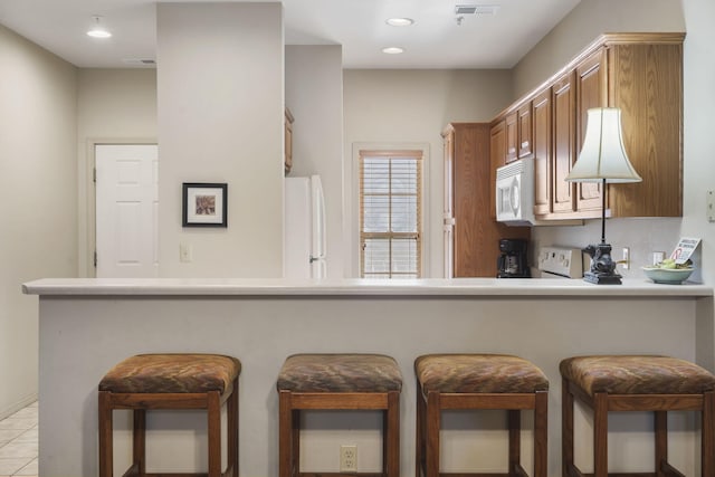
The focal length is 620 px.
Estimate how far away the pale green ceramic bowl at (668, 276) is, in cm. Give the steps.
Opposite edges: (642, 269), (693, 271)
Actual span ≈ 19.8 cm
Apparent span = √((693 − 642)² + (271 − 269)²) = 51 px
Depth = focal length × actual span / apparent span = 620 × 19.8 / 51 = 240.7 cm
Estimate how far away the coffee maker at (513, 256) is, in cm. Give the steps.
Opposite edges: (514, 238), (514, 278)
Actual span ≈ 31.4 cm
Apparent span = 278 − 238 = 40 px
Depth = focal length × actual span / apparent span = 620 × 31.4 / 40 = 486.7 cm
